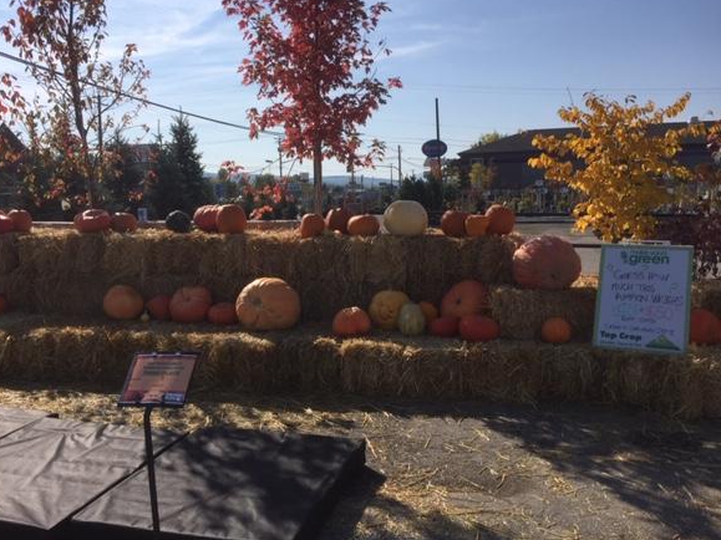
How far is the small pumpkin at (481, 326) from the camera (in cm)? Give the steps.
Endpoints: (458, 327), (499, 328)
Real size ≈ 35.8 cm
Size in the image = √((499 − 458)² + (328 − 327)²) = 41 px
Focal length ≈ 650 px
Depth = focal length × real size ÷ size in the image = 650 × 35.8 ÷ 41 = 567.6 cm
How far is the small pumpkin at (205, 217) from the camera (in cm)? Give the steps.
Endpoints: (206, 205), (206, 232)
Real size ≈ 31.8 cm
Size in the image = 232 − 205 = 27 px
Depth = focal length × real size ÷ size in the image = 650 × 31.8 ÷ 27 = 765.6 cm
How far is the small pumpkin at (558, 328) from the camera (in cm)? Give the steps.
Endpoints: (541, 330), (571, 330)
Real size ≈ 26.1 cm
Size in the image = 571 − 541 = 30 px
Depth = focal length × real size ÷ size in the image = 650 × 26.1 ÷ 30 = 565.5 cm
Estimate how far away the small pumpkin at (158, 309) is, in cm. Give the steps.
Endpoints: (159, 295), (159, 320)
Real size ≈ 26.9 cm
Size in the image = 320 − 295 = 25 px
Depth = focal length × real size ÷ size in the image = 650 × 26.9 ÷ 25 = 699.4 cm
